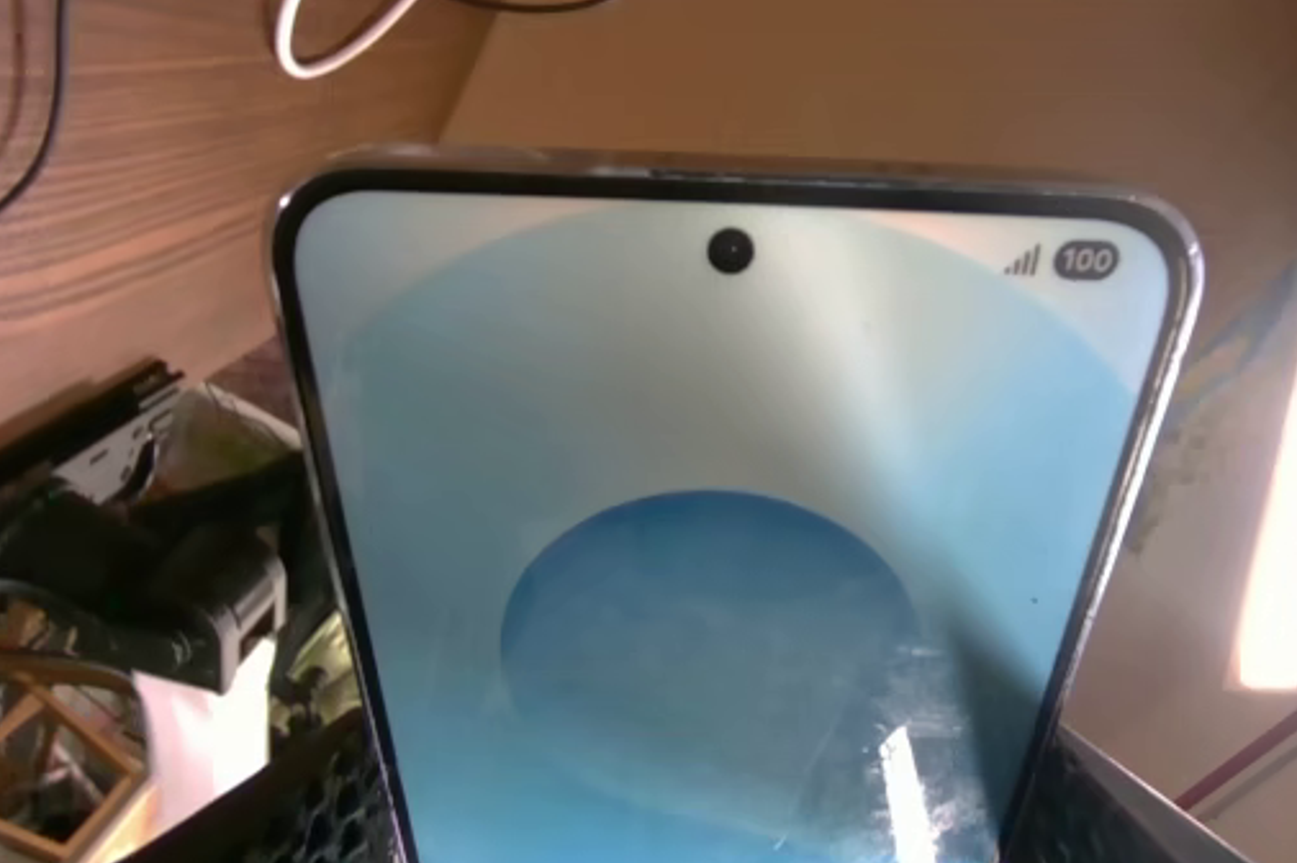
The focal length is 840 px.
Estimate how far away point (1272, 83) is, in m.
0.736
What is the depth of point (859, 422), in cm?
7.1
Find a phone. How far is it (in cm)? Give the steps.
Pixel: (733, 412)
Endpoints: (327, 536), (1118, 536)
Size in pixels = 1118 - 327 = 791 px
Actual size ≈ 7.2 cm
Depth = focal length · actual size / size in pixels = 840 · 7.2 / 791 = 7.6 cm
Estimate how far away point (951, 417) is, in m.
0.070
